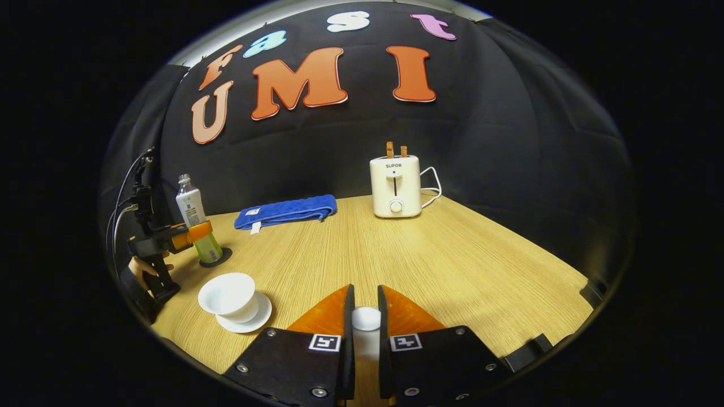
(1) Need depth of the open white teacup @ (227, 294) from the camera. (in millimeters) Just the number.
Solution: 132
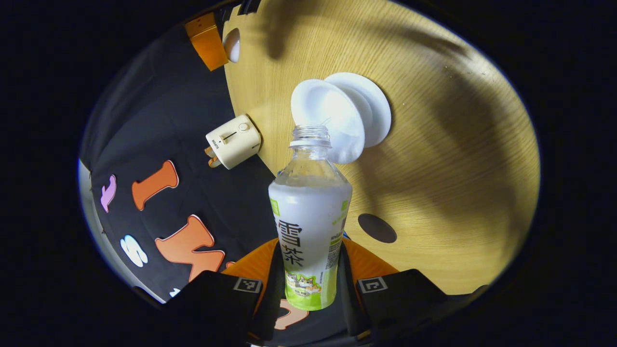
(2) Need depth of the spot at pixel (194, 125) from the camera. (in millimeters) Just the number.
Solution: 550
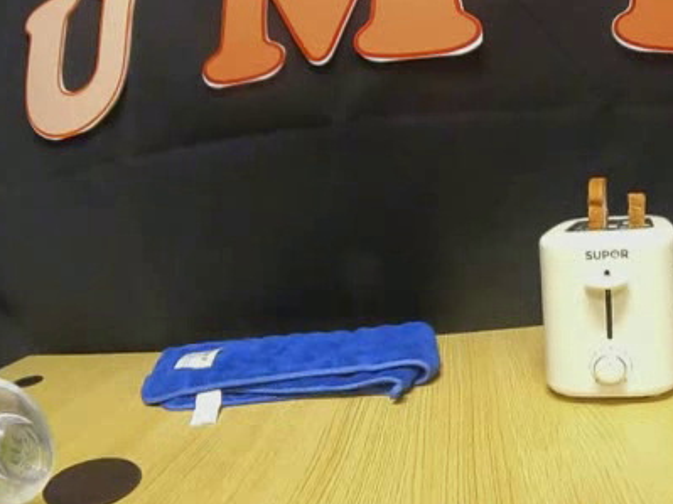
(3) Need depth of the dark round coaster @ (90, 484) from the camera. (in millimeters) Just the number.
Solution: 399
